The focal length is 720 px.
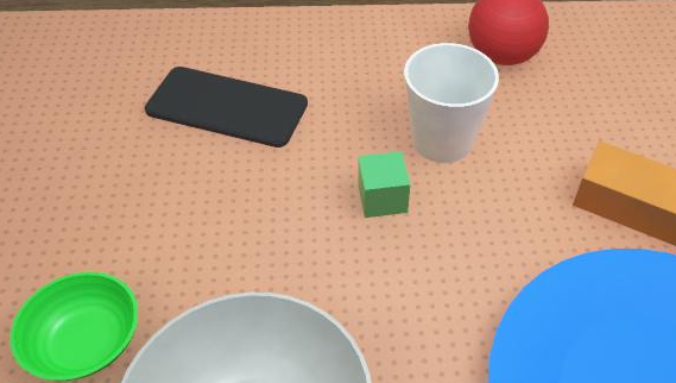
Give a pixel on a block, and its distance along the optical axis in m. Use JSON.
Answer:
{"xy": [670, 205], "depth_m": 0.594}

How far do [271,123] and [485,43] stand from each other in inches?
9.13

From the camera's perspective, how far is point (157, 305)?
1.940ft

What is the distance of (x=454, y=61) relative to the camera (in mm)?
668

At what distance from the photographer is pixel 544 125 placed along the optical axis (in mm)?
711

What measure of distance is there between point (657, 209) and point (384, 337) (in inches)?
10.09

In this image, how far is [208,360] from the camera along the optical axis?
54.4 centimetres

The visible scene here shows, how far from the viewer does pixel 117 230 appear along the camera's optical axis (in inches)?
25.17

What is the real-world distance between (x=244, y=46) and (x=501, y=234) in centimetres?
35.3

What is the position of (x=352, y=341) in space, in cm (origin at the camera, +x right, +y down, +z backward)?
(1.0, 10.6, -51.5)

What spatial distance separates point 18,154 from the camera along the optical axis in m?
0.698

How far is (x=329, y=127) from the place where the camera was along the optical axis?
2.340 ft

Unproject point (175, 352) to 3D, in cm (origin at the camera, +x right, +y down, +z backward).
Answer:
(-11.6, 11.6, -53.3)

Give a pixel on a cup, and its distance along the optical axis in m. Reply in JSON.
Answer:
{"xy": [448, 83], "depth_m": 0.685}

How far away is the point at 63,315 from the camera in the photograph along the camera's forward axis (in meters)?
0.580

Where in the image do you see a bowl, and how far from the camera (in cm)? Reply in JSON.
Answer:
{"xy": [74, 326], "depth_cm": 57.7}
